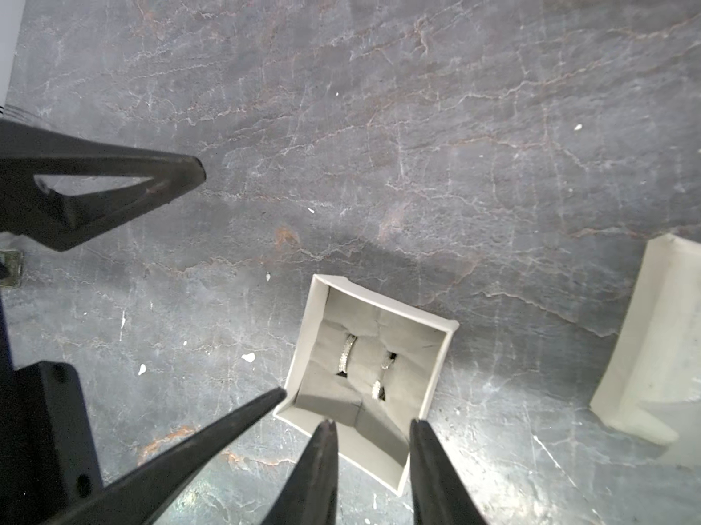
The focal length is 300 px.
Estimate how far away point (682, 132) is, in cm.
12.7
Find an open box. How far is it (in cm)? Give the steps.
Position in the image: (307, 332)
Endpoints: (292, 360), (430, 406)
Size in the image = √((430 - 292)² + (406 - 360)²) = 145 px
Real size ≈ 7.5 cm
Depth = focal length × real size / size in the image = 300 × 7.5 / 145 = 15.5 cm
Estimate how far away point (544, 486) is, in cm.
13.8
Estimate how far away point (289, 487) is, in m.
0.07
